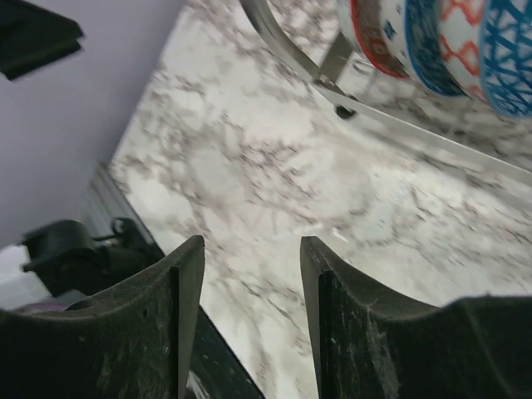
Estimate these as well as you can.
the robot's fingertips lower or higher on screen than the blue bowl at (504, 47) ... lower
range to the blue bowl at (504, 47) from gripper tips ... 139 millimeters
